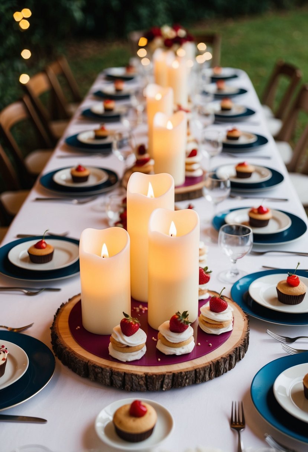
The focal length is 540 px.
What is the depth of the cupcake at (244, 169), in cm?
226.0
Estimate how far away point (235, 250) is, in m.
1.531
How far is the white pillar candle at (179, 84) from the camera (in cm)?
307.6
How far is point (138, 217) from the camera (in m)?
1.331
